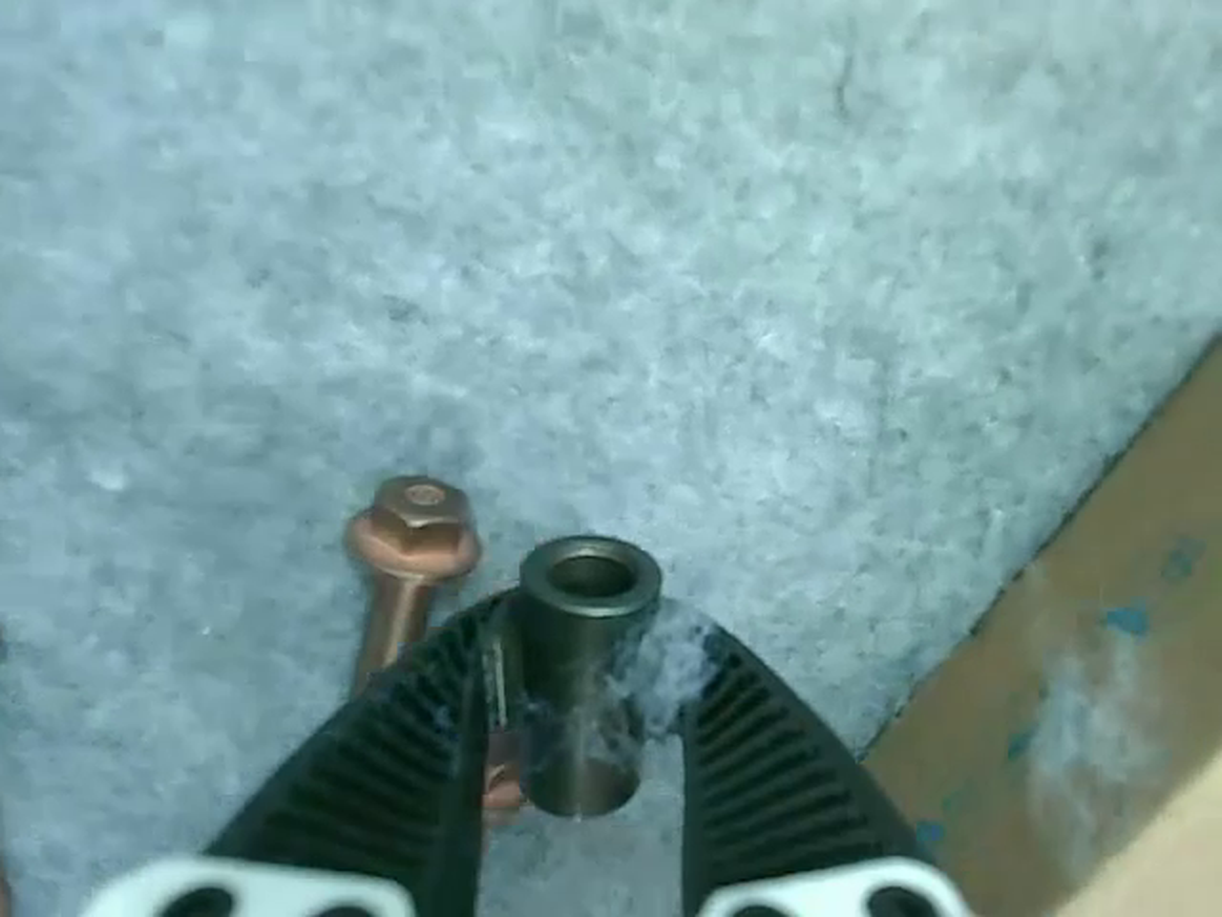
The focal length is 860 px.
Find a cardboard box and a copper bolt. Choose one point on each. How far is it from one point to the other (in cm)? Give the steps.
Cardboard box: pixel (1116, 633), depth: about 11.8 cm
Copper bolt: pixel (407, 554), depth: about 12.6 cm
Gap across the image: about 9.9 cm
Depth gap = 12.6 - 11.8 = 0.8 cm
Straight-line distance = sqrt(gap across the image^2 + depth gap^2) = sqrt(9.9^2 + 0.8^2) = 9.9 cm
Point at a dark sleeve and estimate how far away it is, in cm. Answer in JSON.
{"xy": [579, 667], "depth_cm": 10.6}
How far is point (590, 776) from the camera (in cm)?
11.0
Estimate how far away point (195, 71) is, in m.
0.122
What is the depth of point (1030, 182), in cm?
12.7
